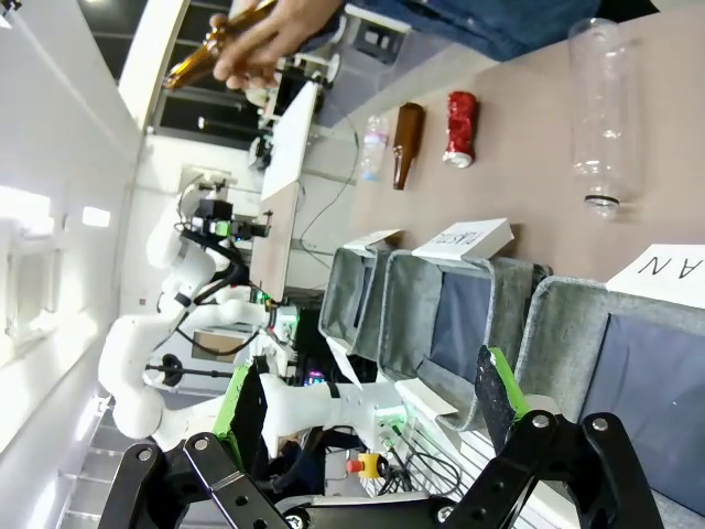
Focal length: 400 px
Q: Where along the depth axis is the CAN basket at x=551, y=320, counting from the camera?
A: 1.3 ft
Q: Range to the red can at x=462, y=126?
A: 2.1 ft
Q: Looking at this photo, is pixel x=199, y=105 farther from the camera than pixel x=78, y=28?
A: Yes
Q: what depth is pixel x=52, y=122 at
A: 7.4 ft
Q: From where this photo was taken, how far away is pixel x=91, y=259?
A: 12.3 ft
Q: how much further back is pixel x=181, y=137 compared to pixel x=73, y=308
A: 6.3 ft
